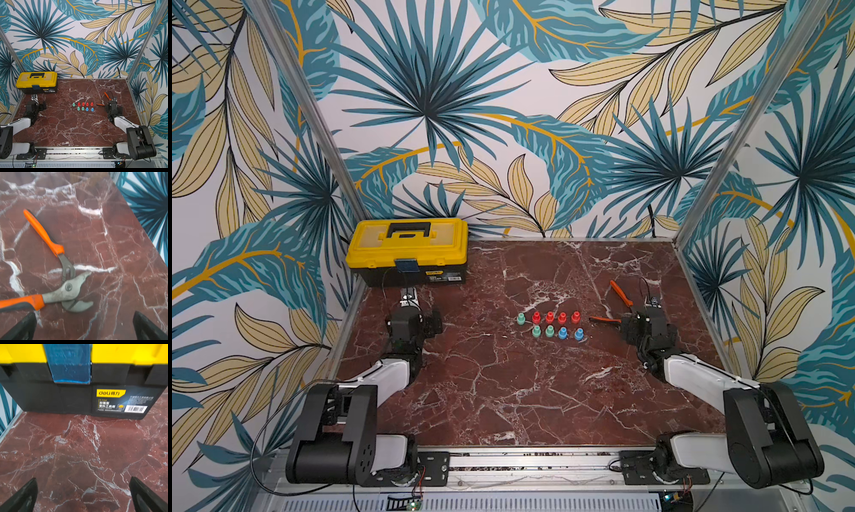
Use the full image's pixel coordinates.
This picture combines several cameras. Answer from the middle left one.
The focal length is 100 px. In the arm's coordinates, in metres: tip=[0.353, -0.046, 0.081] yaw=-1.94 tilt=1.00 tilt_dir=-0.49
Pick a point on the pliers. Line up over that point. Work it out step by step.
Pliers: pixel (67, 288)
Where the gripper would land: (76, 318)
Gap right in the picture ≈ -0.018 m
Gap up in the picture ≈ 0.038 m
Picture right, in the arm's axes = (cos(yaw), sin(yaw)) = (cos(-1.94), sin(-1.94)) = (-0.361, -0.933)
Picture up, in the arm's axes = (-sin(yaw), cos(yaw)) = (0.933, -0.361)
Move = gap right * picture right + gap up * picture up = -0.018 * (-0.361, -0.933) + 0.038 * (0.933, -0.361) = (0.042, 0.003) m
New position = tip + move = (0.353, -0.046) + (0.042, 0.003) = (0.395, -0.043) m
Distance to move = sqrt(0.042^2 + 0.003^2) = 0.042 m
Already lined up (within 0.02 m)? 0.042 >= 0.02, so no
